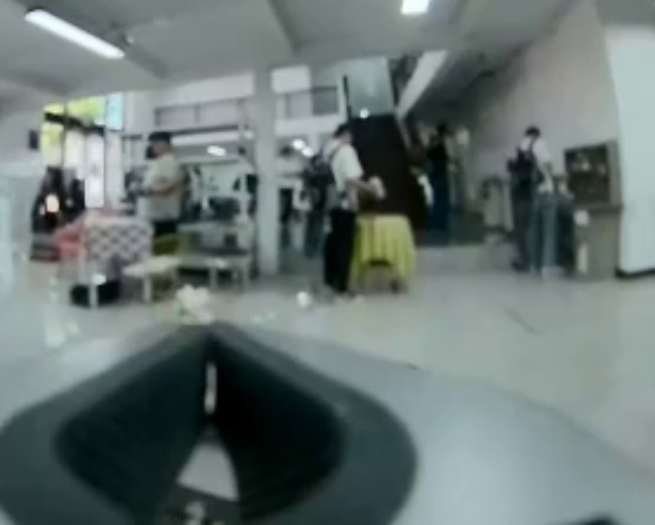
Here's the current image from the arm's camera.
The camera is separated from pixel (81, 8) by 2.12 m.
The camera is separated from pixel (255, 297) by 3.42 m.
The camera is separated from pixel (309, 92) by 6.45 m.
